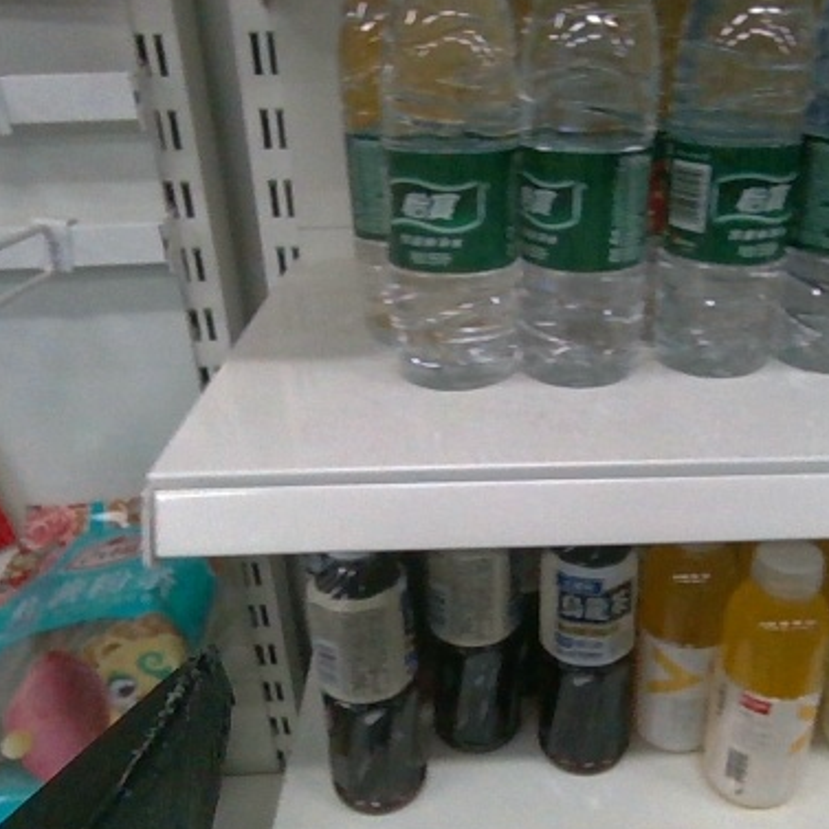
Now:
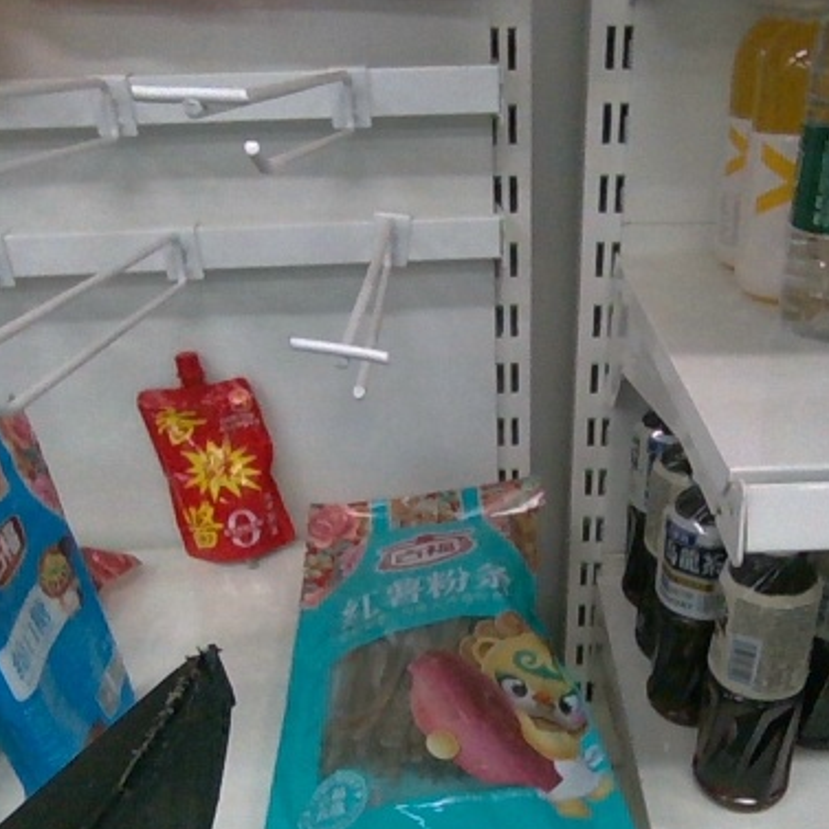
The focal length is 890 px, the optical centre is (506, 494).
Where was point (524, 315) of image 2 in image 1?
[220, 319]
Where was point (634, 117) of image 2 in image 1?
[290, 122]
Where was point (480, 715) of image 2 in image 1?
[68, 715]
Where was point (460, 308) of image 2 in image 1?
[150, 313]
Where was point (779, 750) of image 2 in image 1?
[388, 754]
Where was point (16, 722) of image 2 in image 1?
out of view
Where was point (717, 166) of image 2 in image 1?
hidden
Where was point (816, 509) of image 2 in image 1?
[230, 513]
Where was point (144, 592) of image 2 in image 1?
out of view
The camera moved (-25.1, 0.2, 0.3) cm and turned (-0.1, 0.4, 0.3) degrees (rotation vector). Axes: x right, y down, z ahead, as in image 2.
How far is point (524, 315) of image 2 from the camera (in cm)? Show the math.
Same point in image 1: (220, 319)
Lens distortion: small
With the camera's turn undone = (220, 319) rotated by (0.1, -0.4, -0.3) degrees = (212, 319)
Shift in x = 212 − 524 = -312 px
Pixels from centre = 212 − 506 = -294 px
Depth = (focal length × move right − pixels from centre × move ahead) / shift = (890 × (-25.1) − (-294) × 0.3) / (-312) = (-22339 − (-88.2)) / (-312) = -22250.8 / (-312) = 71.3 cm
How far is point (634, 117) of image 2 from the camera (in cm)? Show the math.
Same point in image 1: (290, 122)
Lens distortion: small
With the camera's turn undone = (290, 122) rotated by (0.1, -0.4, -0.3) degrees = (281, 121)
Shift in x = 281 − 634 = -353 px
Pixels from centre = 281 − 506 = -225 px
Depth = (focal length × move right − pixels from centre × move ahead) / shift = (890 × (-25.1) − (-225) × 0.3) / (-353) = (-22339 − (-67.5)) / (-353) = -22271.5 / (-353) = 63.1 cm
